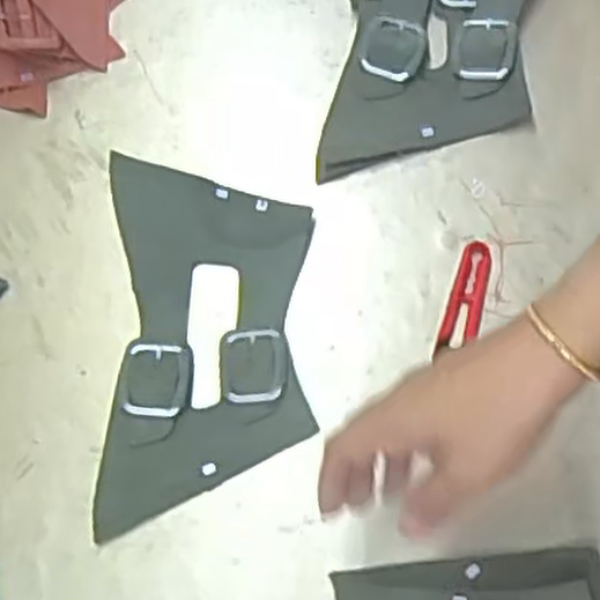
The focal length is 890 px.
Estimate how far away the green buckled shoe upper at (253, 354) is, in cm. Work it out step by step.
Edges: (125, 154), (105, 545)
Physical span: about 25.5 cm
Span in the image = sqrt((125 - 105)^2 + (545 - 154)^2) = 392 px
Distance = focal length * physical span / span in the image = 890 * 25.5 / 392 = 57.9 cm
